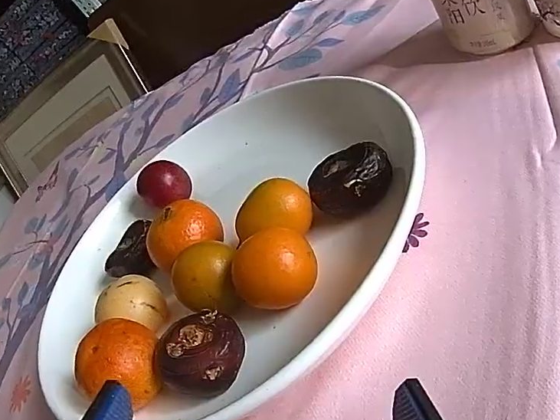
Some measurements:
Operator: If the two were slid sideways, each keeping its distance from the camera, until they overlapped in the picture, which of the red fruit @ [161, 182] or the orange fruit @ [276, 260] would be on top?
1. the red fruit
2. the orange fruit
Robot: 2. the orange fruit
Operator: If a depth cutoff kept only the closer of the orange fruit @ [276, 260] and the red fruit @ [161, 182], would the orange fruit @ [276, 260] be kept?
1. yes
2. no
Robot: 1. yes
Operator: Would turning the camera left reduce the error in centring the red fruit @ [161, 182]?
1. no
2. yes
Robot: 2. yes
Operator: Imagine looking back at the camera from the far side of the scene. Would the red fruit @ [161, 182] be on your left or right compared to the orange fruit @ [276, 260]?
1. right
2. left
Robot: 1. right
